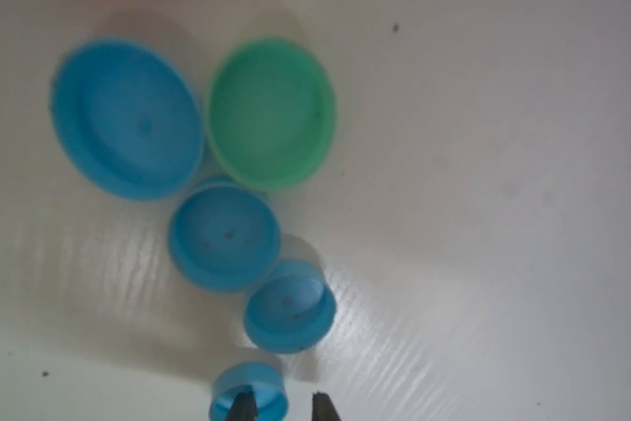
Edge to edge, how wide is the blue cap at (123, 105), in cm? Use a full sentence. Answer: The breadth of the blue cap at (123, 105) is about 2.6 centimeters.
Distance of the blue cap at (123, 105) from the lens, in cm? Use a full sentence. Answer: In this image, the depth of the blue cap at (123, 105) is roughly 5.4 centimeters.
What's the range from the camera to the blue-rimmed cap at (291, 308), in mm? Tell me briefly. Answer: The blue-rimmed cap at (291, 308) sits 84 millimeters from the camera.
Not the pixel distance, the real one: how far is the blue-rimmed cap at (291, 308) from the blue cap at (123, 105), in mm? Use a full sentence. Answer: A straight line from the blue-rimmed cap at (291, 308) to the blue cap at (123, 105) would be 61 millimeters long.
